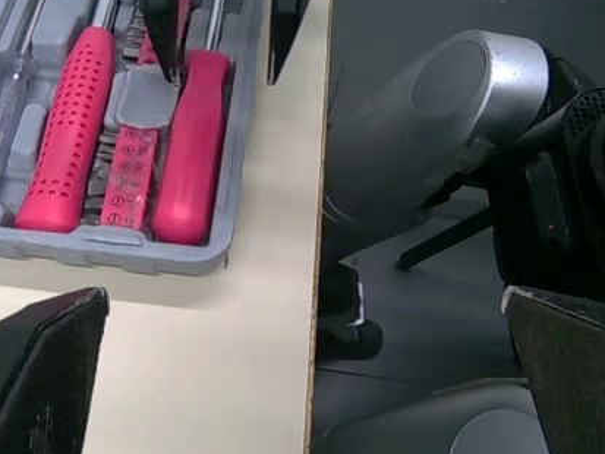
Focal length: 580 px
Given the point at [456, 170] and the point at [76, 71], the farther one from the lens is the point at [456, 170].
The point at [156, 72] sits 0.243 m from the camera.
The range from the camera to the point at [3, 198] is 0.217 m.
Looking through the camera, the point at [305, 213] is about 0.243 m away.
The vector from the point at [156, 72] to the point at [252, 185] has a length of 0.063 m.
